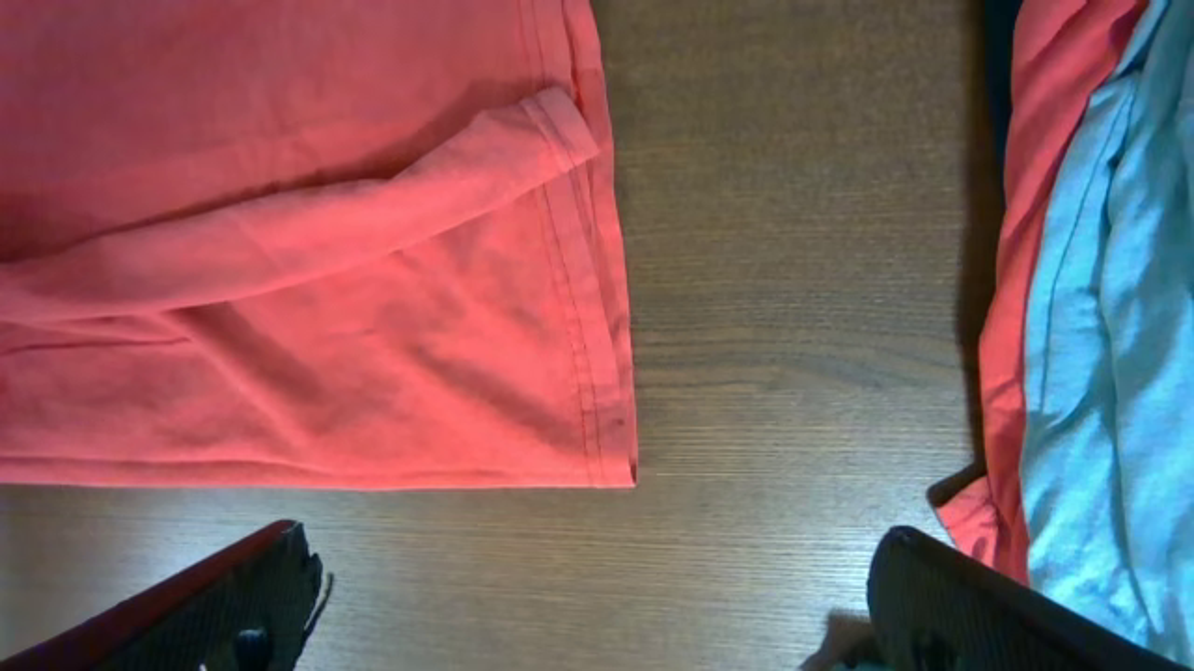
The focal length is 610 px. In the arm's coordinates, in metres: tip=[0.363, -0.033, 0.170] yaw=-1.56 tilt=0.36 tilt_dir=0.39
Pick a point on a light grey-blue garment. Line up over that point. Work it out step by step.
Light grey-blue garment: pixel (1109, 332)
Where the gripper would land: (649, 373)
Gap right in the image ≈ 0.166 m
Gap up in the image ≈ 0.024 m
Image right, in the arm's axes = (cos(yaw), sin(yaw)) = (cos(-1.56), sin(-1.56)) = (0.011, -1.000)
Image up, in the arm's axes = (-sin(yaw), cos(yaw)) = (1.000, 0.011)
Move = gap right × image right + gap up × image up = 0.166 × (0.011, -1.000) + 0.024 × (1.000, 0.011) = (0.026, -0.166) m
Target = tip + move = (0.363, -0.033) + (0.026, -0.166) = (0.389, -0.199) m
Length of the move = √(0.026² + (-0.166)²) = 0.168 m
Lined up before moving (within 0.02 m)? 0.168 ≥ 0.02, so no
